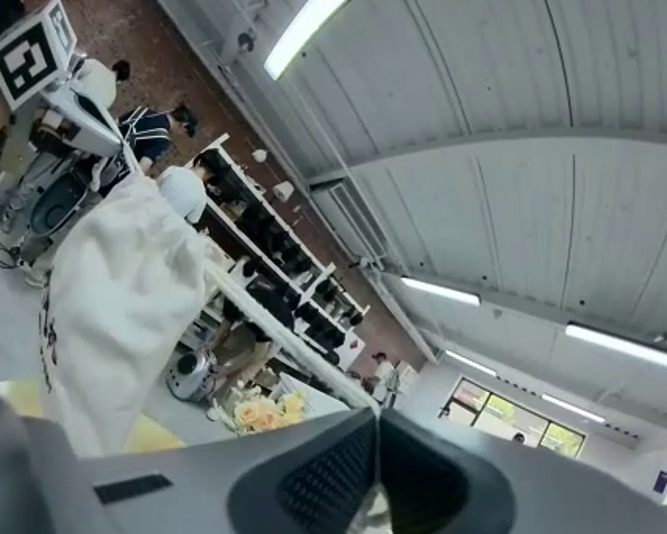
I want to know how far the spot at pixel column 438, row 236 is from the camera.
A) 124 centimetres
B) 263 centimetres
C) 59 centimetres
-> B) 263 centimetres
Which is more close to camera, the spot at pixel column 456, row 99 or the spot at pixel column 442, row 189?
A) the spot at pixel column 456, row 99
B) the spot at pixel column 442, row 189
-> A) the spot at pixel column 456, row 99
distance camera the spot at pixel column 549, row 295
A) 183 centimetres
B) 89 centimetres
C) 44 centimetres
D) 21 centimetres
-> A) 183 centimetres
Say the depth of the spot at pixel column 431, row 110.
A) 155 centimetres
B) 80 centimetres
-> A) 155 centimetres
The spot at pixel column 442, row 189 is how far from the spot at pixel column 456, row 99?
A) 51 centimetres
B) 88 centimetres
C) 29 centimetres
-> B) 88 centimetres
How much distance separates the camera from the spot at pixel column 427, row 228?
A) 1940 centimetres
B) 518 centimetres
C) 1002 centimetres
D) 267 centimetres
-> D) 267 centimetres
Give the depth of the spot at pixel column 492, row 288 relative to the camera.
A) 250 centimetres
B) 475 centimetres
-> A) 250 centimetres
